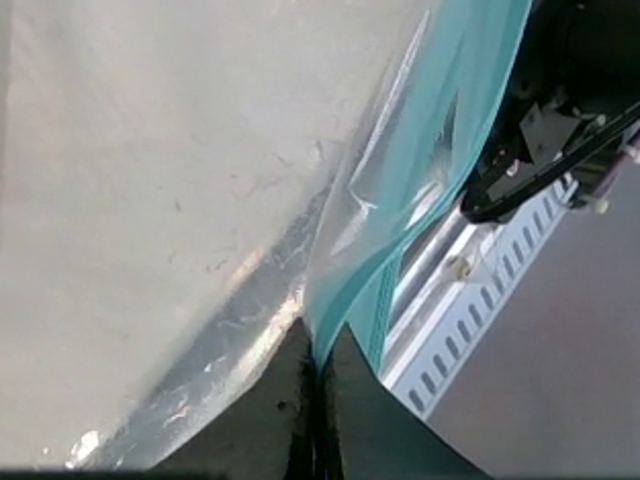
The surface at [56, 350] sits 254 mm from the camera.
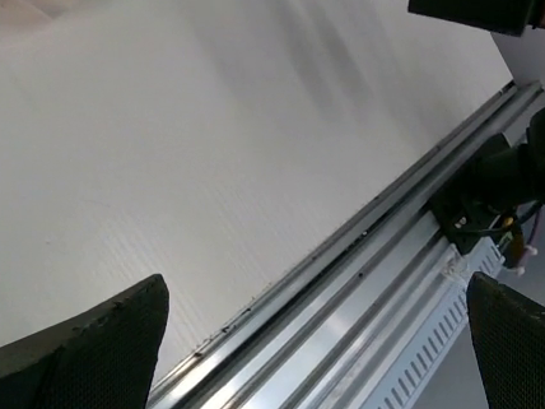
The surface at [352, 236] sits 414 mm from the camera.
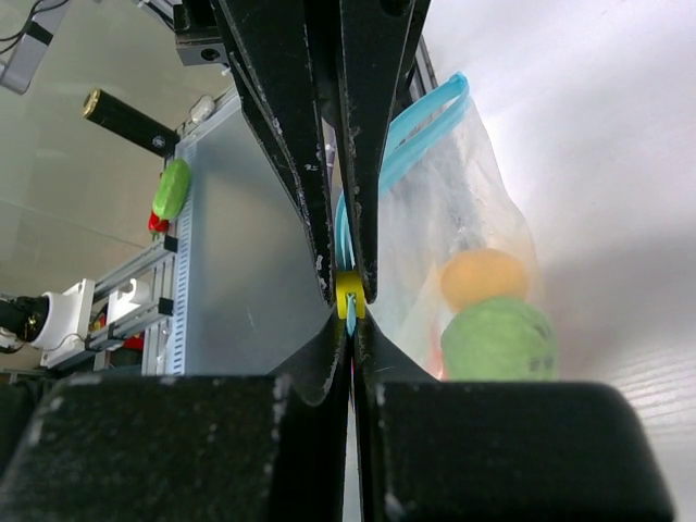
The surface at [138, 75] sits 1144 mm from the camera.
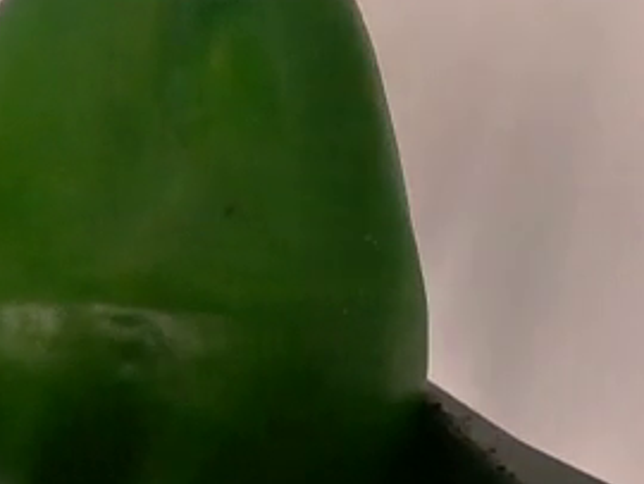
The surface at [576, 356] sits 376 mm from the camera.
